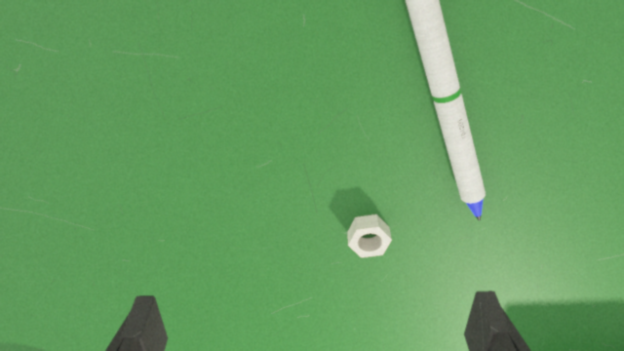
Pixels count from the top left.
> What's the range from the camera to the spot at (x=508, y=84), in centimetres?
16.7
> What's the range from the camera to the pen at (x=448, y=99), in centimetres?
16.0
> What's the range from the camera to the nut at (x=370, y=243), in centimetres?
20.6
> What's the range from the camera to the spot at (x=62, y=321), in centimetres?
24.3
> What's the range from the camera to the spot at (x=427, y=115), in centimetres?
17.4
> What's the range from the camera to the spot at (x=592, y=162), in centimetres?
18.5
